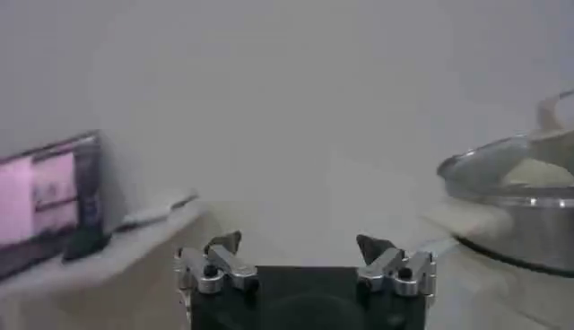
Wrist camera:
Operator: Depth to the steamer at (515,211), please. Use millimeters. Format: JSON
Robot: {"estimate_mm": 246}
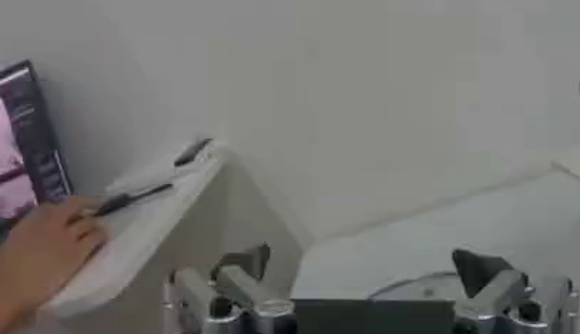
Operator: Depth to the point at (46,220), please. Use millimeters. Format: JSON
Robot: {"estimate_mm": 572}
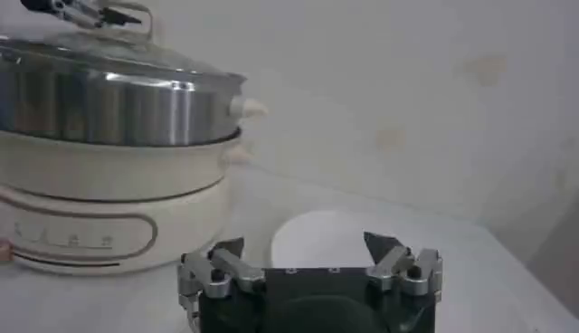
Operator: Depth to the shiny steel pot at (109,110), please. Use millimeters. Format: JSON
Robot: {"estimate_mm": 249}
